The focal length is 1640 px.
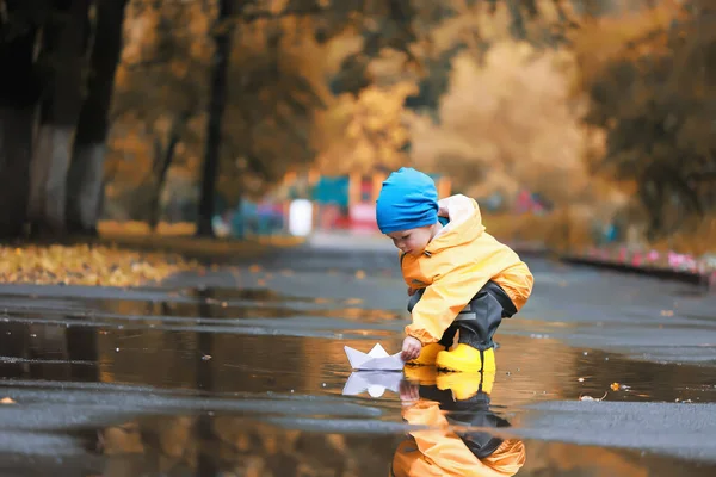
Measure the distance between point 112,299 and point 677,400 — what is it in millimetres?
9990

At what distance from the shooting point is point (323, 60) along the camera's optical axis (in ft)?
164

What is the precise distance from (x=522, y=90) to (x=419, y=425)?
6397 centimetres

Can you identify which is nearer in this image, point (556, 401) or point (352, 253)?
point (556, 401)

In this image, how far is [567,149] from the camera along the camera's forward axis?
67938 mm

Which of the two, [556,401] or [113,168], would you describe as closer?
[556,401]

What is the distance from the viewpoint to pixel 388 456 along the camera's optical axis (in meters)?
6.55

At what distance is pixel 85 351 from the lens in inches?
434

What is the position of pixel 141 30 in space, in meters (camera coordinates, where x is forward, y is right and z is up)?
(49.47, -6.55, 6.30)

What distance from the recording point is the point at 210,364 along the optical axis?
34.0ft

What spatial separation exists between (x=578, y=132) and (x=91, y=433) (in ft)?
200

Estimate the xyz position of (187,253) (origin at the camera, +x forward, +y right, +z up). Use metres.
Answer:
(37.19, -3.87, -0.34)

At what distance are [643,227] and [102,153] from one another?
20.8 metres

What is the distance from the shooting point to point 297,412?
790 cm

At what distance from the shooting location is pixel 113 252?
2775 cm

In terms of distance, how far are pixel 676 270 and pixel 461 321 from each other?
21.8m

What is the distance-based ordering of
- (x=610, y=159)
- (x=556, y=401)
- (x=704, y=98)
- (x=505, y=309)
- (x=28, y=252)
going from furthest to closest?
(x=610, y=159)
(x=704, y=98)
(x=28, y=252)
(x=505, y=309)
(x=556, y=401)

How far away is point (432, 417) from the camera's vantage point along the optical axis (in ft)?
25.6

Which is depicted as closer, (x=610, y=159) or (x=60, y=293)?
(x=60, y=293)

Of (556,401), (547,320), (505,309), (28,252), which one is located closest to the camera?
(556,401)

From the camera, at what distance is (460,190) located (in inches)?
2963

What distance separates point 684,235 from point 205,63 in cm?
1573

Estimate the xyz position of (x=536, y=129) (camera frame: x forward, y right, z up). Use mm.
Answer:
(69938, 7629, 4669)
